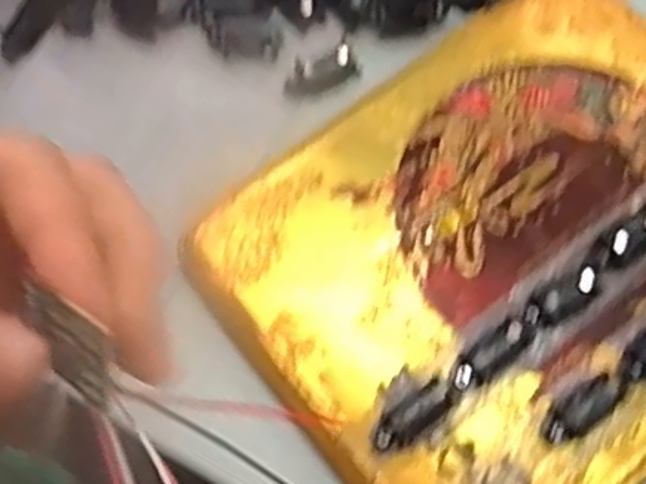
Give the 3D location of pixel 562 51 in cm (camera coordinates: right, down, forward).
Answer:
(11.1, -8.8, 38.6)

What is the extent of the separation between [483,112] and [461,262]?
7.3 centimetres

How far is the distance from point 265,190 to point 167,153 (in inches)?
2.13

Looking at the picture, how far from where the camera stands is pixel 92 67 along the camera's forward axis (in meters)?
0.400

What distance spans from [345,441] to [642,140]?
185 mm

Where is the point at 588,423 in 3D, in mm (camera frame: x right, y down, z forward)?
(100, 68, 315)

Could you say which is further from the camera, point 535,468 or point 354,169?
point 354,169

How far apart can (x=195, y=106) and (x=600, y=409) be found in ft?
0.726

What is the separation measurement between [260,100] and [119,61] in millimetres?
71

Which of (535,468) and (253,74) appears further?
(253,74)

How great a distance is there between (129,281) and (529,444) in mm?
197

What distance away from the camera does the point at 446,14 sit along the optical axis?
15.61 inches

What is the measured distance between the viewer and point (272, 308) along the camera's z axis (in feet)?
1.123

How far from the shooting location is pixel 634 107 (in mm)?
374

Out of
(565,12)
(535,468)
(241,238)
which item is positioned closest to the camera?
(535,468)

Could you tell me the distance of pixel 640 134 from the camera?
369 millimetres

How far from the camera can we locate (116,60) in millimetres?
403

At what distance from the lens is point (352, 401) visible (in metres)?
0.327

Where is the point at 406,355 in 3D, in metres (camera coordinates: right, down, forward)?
(0.033, 0.045, 0.333)

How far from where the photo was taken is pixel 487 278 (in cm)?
34.5

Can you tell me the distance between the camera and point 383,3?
0.398m

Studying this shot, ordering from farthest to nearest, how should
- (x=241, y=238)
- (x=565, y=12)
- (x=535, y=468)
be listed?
(x=565, y=12) → (x=241, y=238) → (x=535, y=468)

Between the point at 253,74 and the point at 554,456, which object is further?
the point at 253,74
